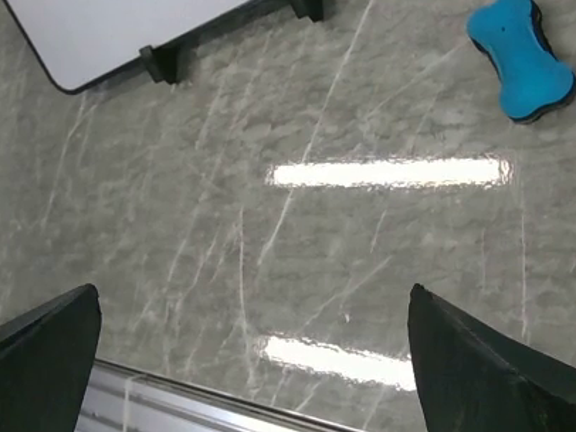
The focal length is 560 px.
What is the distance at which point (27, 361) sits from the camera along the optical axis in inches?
4.11

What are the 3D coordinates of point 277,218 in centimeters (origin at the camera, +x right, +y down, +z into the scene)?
(-0.8, 0.2, 42.1)

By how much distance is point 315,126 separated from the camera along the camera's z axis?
1.339ft

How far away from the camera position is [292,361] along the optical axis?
1.319 feet

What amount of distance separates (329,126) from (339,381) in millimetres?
179

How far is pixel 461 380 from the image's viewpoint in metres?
0.10

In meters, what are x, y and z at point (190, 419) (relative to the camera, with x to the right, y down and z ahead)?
(-0.080, 0.168, 0.452)

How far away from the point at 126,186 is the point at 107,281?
0.304ft

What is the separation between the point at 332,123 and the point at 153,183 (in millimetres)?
185

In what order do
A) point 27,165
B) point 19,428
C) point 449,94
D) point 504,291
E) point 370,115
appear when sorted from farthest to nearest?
point 27,165
point 370,115
point 449,94
point 504,291
point 19,428

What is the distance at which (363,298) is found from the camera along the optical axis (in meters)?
0.38

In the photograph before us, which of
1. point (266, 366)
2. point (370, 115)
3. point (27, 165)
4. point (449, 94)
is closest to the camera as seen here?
point (449, 94)

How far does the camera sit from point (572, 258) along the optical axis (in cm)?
30.8

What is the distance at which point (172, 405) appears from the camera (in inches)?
18.28

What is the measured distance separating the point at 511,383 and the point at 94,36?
1.601ft

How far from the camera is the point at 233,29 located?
0.46m

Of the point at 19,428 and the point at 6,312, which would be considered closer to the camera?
the point at 19,428

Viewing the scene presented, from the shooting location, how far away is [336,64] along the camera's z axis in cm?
40.2

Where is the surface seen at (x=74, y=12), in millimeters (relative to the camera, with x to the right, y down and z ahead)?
(-186, -178, 481)

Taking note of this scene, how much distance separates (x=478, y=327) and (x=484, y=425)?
0.072 ft

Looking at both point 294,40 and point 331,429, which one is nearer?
point 331,429

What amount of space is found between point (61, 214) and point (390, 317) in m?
0.37

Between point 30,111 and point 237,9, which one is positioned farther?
point 30,111
